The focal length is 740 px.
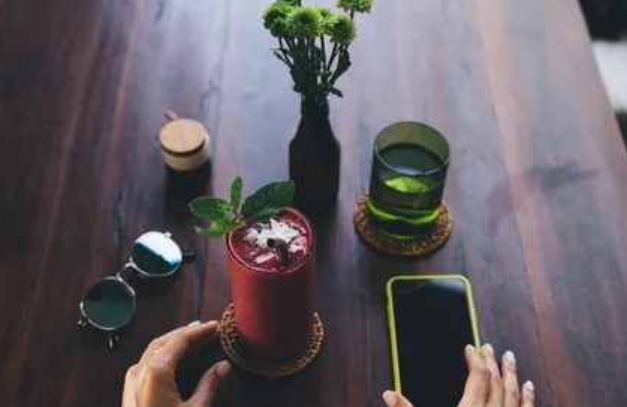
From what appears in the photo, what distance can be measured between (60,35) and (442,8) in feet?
2.44

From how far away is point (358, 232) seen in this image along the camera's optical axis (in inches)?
45.1

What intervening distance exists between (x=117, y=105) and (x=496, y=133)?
0.66 m

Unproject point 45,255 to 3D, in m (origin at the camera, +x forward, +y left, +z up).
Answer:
(1.12, 0.41, -0.08)

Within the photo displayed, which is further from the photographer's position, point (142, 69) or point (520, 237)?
point (142, 69)

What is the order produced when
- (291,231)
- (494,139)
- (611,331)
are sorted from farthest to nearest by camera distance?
1. (494,139)
2. (611,331)
3. (291,231)

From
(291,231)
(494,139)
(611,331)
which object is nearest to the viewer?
(291,231)

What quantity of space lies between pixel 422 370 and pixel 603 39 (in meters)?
1.21

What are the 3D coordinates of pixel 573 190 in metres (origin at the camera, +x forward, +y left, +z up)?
(1.21, -0.42, 0.02)

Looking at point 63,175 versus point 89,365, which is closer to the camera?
point 89,365

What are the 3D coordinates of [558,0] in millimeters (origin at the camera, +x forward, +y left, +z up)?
(1497, -489, 404)

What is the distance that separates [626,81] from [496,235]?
828 millimetres

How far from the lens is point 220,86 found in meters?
1.33

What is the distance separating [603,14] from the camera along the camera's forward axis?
1854mm

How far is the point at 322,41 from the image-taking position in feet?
3.02

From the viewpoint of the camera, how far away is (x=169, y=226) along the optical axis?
1149mm

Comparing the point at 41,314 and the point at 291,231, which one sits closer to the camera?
the point at 291,231

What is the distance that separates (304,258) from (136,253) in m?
0.35

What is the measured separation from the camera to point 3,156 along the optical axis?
1.24 m

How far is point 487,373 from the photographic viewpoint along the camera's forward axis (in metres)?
0.97

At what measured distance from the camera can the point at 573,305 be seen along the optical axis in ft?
3.55

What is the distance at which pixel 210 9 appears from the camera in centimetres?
146

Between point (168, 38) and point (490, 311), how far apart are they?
0.79m
